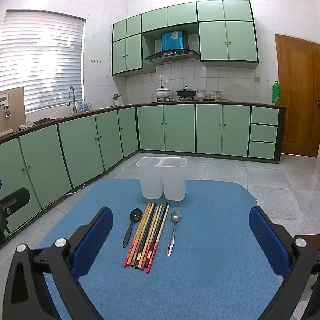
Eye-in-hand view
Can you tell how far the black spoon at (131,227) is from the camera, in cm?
Around 40.2 centimetres.

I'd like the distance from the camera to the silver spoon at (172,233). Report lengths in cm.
Around 37.9 centimetres.

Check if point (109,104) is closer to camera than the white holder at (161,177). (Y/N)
N.

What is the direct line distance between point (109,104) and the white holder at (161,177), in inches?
Around 98.4 inches.

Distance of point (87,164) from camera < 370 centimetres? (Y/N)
Y.

